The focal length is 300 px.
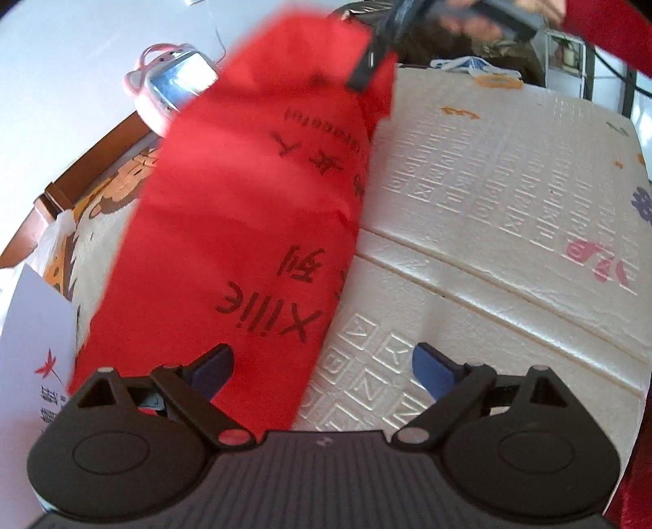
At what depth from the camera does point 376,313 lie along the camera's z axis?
0.580 feet

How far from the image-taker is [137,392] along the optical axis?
0.264 ft

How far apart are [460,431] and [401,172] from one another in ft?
0.759

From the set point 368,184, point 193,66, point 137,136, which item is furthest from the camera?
point 137,136

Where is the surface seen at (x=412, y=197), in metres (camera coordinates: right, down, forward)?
(0.070, -0.062, 0.226)

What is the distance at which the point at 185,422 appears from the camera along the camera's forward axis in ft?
0.223

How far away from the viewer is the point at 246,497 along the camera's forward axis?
39 mm

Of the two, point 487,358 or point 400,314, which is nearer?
point 487,358

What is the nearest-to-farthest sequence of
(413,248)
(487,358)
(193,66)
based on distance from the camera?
(487,358) → (413,248) → (193,66)

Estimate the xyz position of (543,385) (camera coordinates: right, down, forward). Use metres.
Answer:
(0.070, 0.034, 0.073)

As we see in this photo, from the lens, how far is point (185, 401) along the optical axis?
73 mm

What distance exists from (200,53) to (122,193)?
37.5 centimetres

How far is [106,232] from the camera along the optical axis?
37.9cm

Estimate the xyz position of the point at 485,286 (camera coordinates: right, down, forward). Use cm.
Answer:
(9.8, 0.6, 16.5)

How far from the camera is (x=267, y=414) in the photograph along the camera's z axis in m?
0.148

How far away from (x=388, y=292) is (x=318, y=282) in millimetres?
43

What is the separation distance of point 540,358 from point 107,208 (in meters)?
0.615

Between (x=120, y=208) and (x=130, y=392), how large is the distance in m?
0.458

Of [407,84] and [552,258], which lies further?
[407,84]

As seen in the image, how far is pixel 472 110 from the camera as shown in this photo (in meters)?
0.287

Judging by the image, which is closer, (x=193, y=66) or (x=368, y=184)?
(x=368, y=184)

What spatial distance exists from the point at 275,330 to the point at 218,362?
44 millimetres

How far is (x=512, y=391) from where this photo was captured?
8.2cm
